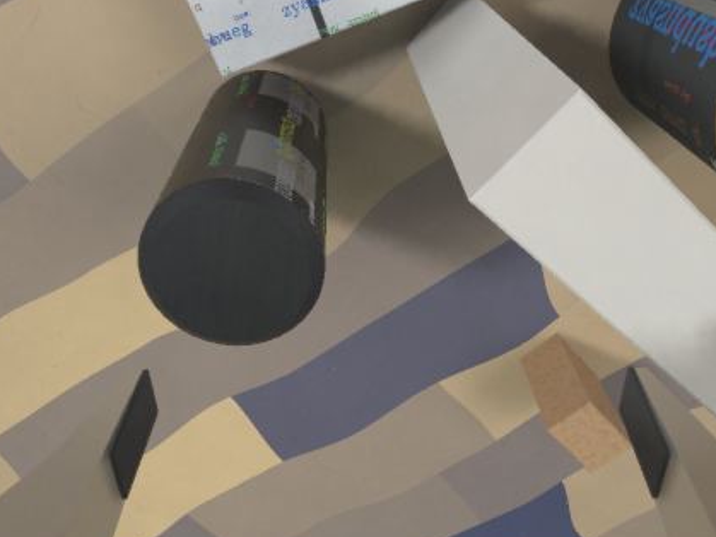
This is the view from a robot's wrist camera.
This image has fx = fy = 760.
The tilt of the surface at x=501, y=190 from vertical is 89 deg.
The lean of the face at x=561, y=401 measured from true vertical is 0 deg.
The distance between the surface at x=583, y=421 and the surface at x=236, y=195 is 20.7 cm.
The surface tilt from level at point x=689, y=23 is 90 deg.
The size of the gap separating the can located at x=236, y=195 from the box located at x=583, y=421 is 14.7 cm.
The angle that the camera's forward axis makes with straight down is 27 deg.
